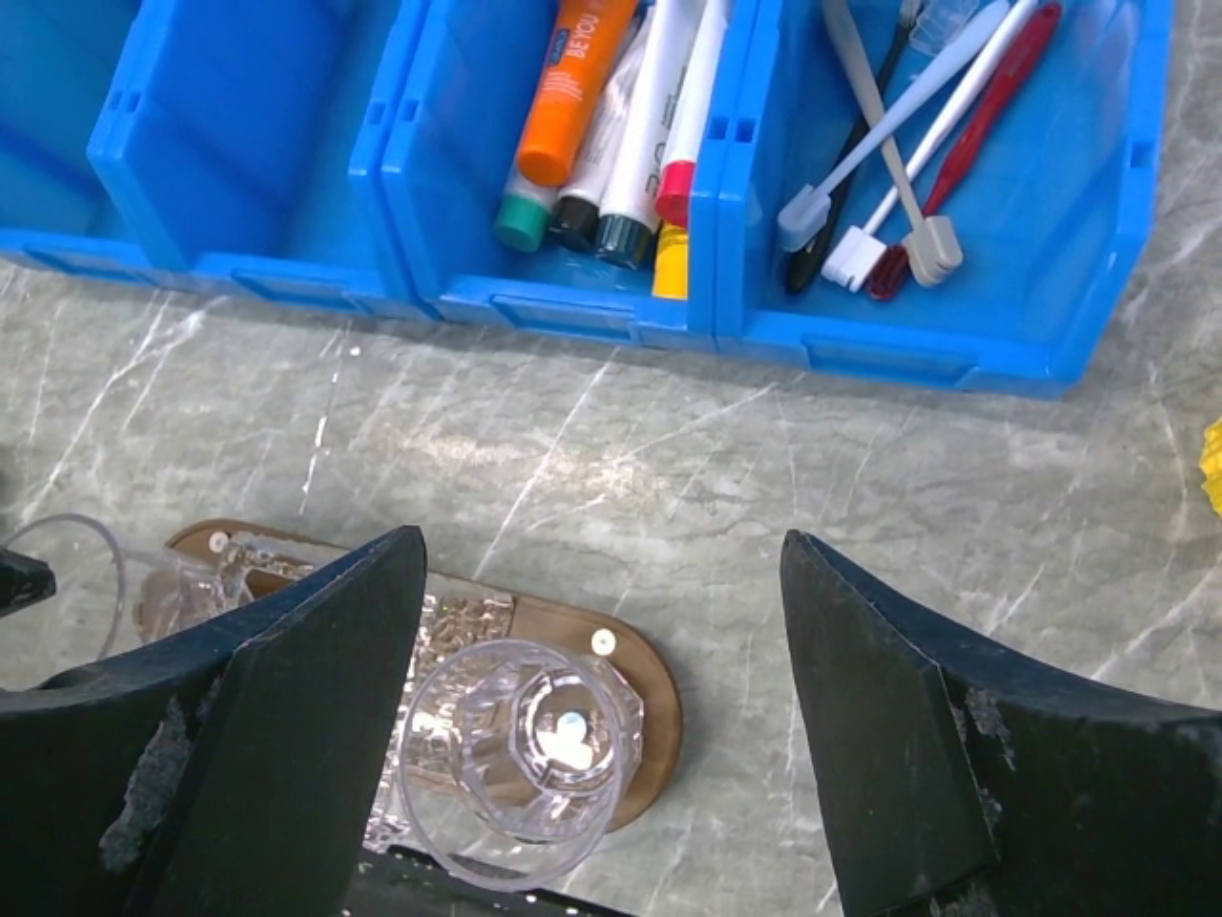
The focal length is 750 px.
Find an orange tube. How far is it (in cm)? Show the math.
Pixel: (548, 125)
Opposite edges: (540, 77), (598, 96)
Size in the image = √((598 − 540)² + (96 − 77)²) = 61 px
Actual size ≈ 3.2 cm
Distance from the camera = focal length × actual size ÷ size in the image = 750 × 3.2 ÷ 61 = 39.3 cm
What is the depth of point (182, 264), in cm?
41.0
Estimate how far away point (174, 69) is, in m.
0.39
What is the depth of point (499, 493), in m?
0.41
